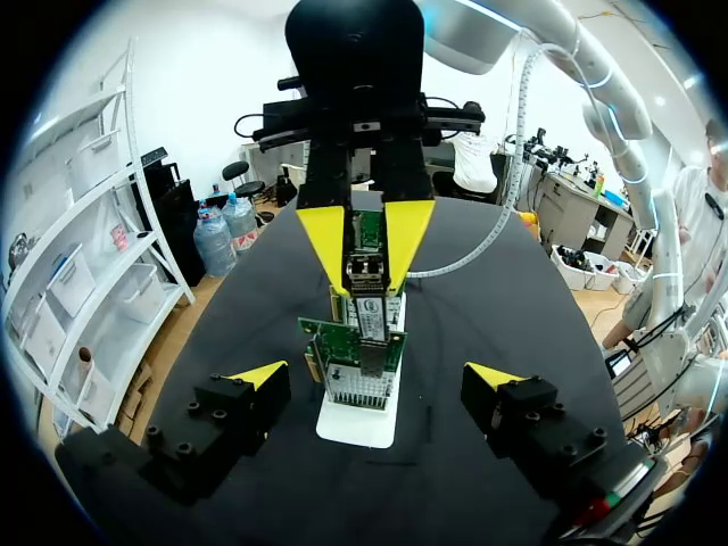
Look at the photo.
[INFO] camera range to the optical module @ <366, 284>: 4.2 inches.
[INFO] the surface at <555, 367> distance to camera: 10.2 inches.
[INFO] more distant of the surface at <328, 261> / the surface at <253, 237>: The surface at <253, 237>.
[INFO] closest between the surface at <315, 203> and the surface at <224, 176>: The surface at <315, 203>.
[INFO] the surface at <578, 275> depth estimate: 54.6 inches.
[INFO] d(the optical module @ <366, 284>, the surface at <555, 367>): 13.2 inches.
